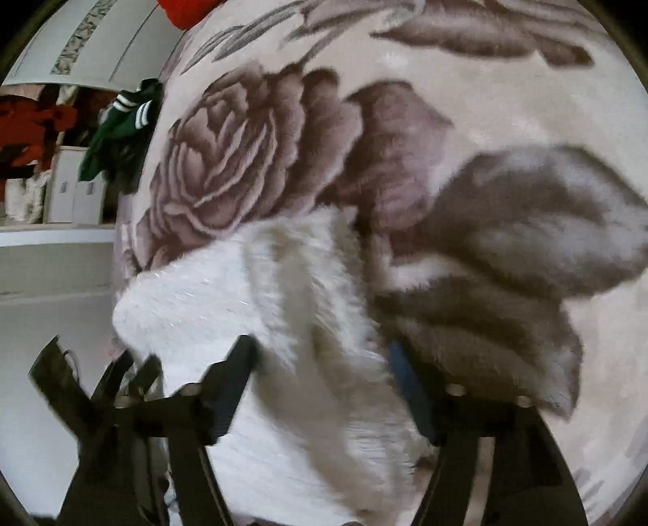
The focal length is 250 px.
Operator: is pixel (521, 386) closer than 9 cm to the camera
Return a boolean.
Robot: false
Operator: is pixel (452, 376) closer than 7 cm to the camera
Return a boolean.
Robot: false
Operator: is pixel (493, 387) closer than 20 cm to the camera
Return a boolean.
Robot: true
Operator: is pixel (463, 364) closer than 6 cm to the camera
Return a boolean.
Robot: false
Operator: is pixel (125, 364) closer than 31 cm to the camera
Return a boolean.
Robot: true
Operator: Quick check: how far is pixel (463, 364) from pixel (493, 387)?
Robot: around 0.030 m
